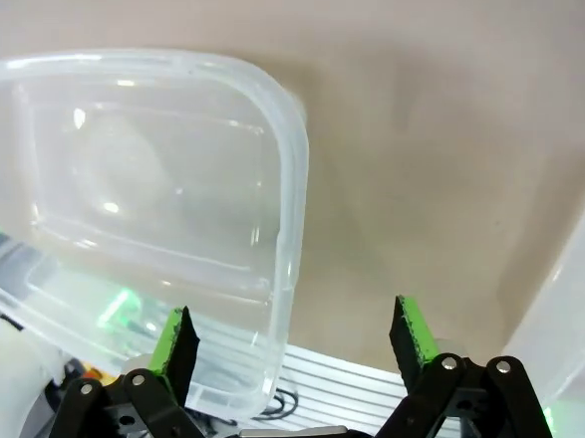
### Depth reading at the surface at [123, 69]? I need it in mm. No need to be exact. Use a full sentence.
Seen from the camera, the surface at [123, 69] lies at a depth of 226 millimetres.

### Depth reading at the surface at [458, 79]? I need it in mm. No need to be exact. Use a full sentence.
Seen from the camera, the surface at [458, 79] lies at a depth of 179 millimetres.

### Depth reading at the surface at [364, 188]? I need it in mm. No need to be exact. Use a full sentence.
Seen from the camera, the surface at [364, 188] lies at a depth of 221 millimetres.

